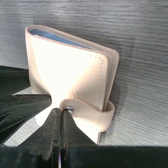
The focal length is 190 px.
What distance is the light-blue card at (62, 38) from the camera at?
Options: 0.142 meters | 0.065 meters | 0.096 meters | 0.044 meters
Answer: 0.142 meters
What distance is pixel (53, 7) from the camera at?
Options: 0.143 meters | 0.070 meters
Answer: 0.143 meters
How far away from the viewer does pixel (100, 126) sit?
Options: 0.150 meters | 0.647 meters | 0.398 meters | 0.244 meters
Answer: 0.150 meters
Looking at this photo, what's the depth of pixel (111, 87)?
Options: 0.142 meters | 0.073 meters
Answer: 0.142 meters
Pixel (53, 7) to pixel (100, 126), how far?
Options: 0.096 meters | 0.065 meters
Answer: 0.096 meters
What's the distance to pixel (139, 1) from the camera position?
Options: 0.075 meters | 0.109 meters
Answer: 0.109 meters
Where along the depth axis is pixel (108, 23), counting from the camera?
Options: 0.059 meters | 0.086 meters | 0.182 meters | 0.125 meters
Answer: 0.125 meters
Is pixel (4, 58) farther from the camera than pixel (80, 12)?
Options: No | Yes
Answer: Yes
